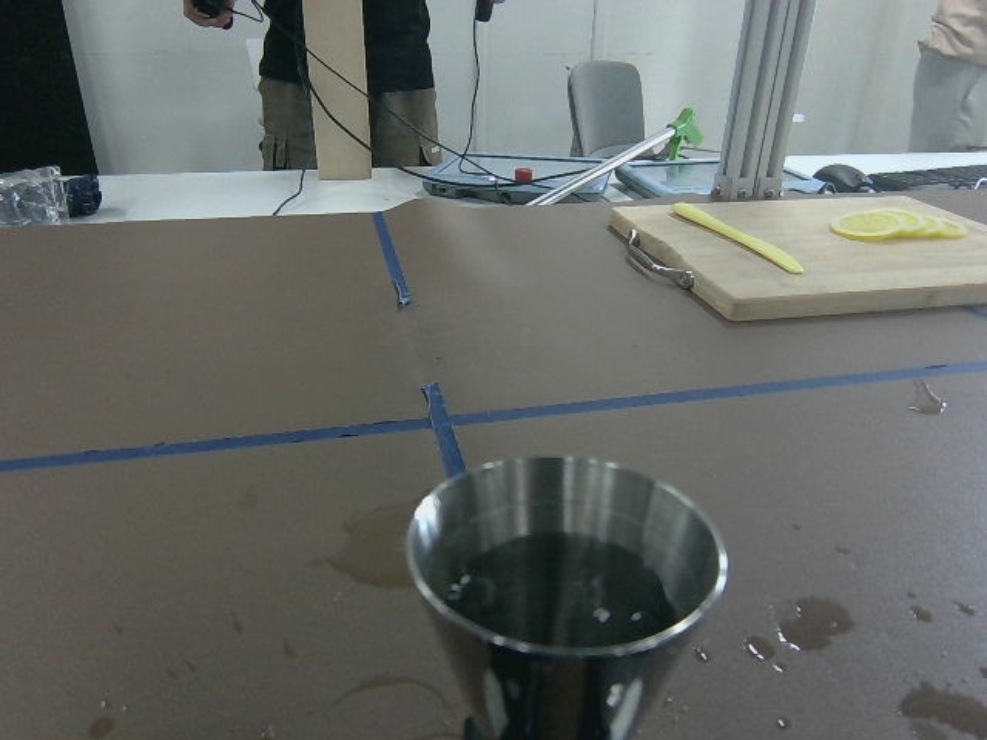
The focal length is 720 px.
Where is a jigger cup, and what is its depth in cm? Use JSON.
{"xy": [563, 571], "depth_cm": 20.0}
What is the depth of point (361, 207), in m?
1.12
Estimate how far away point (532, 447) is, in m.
0.35
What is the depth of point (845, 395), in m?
0.40
